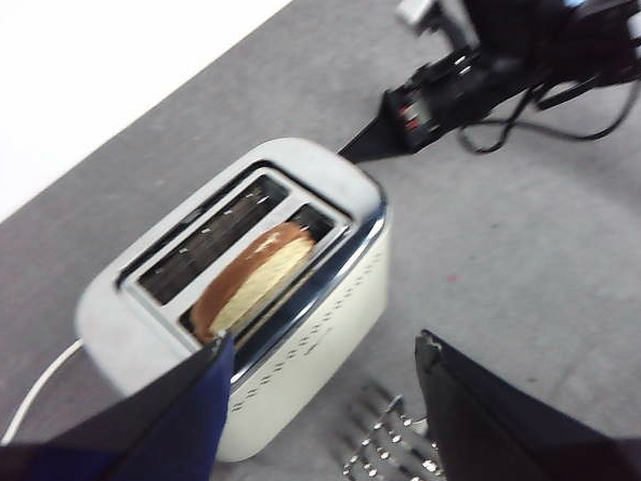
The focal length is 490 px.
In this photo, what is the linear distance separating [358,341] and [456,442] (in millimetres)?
408

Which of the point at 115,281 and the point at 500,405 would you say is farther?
the point at 115,281

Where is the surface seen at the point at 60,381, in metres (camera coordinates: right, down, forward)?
(-0.286, 0.155, 0.543)

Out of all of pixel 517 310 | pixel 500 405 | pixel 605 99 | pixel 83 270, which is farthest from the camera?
pixel 605 99

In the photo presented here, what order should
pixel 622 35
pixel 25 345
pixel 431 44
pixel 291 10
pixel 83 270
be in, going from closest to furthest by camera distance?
pixel 622 35, pixel 25 345, pixel 83 270, pixel 431 44, pixel 291 10

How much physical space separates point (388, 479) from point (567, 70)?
0.398 meters

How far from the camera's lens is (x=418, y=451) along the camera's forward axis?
1.514ft

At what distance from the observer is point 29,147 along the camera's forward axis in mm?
652

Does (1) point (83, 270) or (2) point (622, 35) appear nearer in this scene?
(2) point (622, 35)

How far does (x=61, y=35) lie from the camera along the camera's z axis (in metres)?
0.612

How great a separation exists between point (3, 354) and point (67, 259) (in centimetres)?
13.1

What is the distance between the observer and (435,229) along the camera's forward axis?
599 mm

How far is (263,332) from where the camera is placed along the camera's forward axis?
35.0 cm

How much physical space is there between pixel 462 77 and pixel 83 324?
395 mm

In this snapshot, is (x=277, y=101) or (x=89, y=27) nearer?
(x=89, y=27)

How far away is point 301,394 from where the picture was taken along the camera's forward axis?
1.486 ft

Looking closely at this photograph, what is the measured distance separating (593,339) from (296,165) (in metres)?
0.353

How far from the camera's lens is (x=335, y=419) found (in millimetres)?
488

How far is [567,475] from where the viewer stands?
6.4 centimetres

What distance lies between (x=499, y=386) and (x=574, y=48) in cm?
40.2

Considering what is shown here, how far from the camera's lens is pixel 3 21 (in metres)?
0.556

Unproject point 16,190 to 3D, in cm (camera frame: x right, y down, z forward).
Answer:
(-40.7, -6.7, 66.8)

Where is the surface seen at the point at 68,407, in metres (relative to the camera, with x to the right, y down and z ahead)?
(-0.268, 0.178, 0.526)
